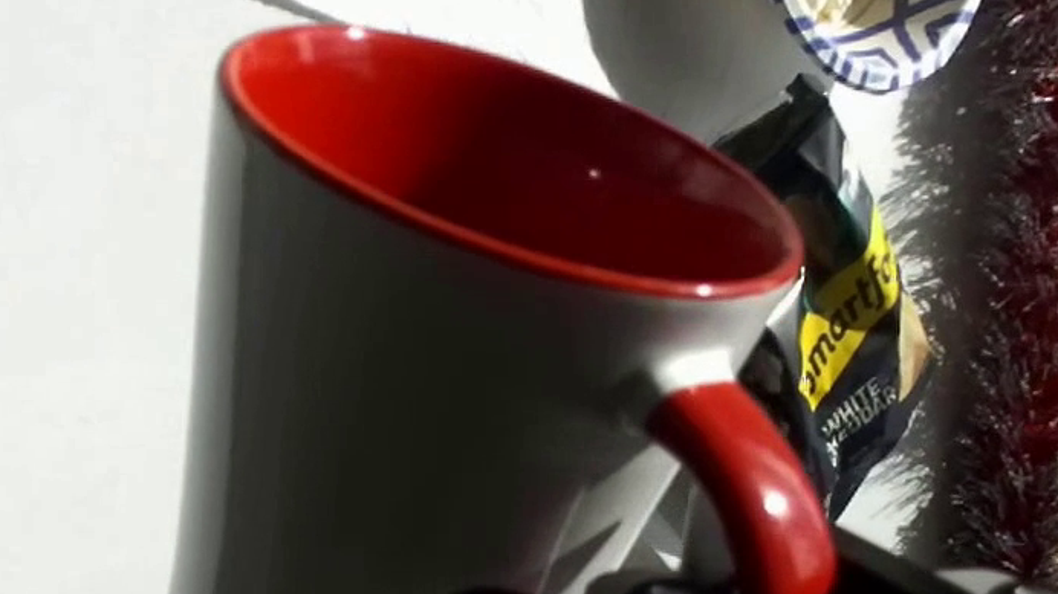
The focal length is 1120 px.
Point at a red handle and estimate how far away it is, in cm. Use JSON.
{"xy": [763, 503], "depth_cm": 13.1}
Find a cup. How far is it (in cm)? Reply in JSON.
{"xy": [415, 442], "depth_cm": 13.9}
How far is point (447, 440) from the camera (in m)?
0.138
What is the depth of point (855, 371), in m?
0.410
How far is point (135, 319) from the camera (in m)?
0.315
